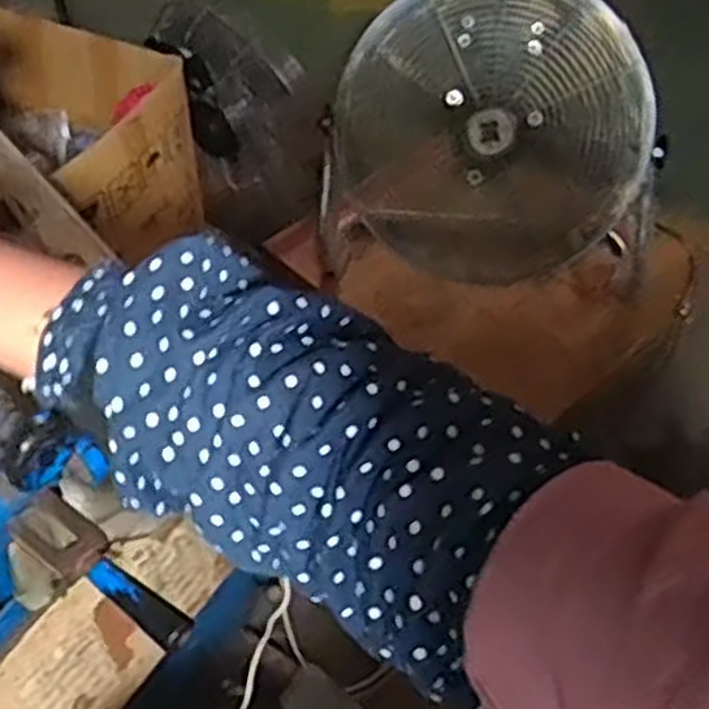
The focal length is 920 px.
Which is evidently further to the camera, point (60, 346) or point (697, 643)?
point (60, 346)

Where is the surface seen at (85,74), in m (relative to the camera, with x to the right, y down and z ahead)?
(-0.423, -0.440, 1.416)

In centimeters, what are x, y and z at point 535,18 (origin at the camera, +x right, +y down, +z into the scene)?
(28.0, -52.1, 144.1)

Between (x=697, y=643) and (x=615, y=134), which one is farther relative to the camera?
(x=615, y=134)

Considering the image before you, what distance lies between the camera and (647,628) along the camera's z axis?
0.257 m

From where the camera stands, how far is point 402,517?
331 millimetres

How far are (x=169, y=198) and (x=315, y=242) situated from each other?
0.342 m

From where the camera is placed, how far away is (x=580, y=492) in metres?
0.320

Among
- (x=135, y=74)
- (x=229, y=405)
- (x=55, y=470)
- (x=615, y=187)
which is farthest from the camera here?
(x=615, y=187)

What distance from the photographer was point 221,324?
391mm

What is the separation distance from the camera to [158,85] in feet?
4.246

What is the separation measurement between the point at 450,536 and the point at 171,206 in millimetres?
1175

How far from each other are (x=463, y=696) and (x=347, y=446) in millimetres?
99

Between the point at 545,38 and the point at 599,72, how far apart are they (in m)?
0.099

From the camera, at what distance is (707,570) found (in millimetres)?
260

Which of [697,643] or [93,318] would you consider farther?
[93,318]

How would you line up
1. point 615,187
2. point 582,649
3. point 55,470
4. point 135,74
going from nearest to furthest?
point 582,649, point 55,470, point 135,74, point 615,187

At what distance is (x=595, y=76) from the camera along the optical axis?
1.456 metres

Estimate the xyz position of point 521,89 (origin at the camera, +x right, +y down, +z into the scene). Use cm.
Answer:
(27.5, -44.0, 154.1)

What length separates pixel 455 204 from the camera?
68.54 inches

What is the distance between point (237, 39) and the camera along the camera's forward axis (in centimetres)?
178.5

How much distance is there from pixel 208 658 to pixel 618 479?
3.482 feet

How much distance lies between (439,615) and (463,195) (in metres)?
1.438
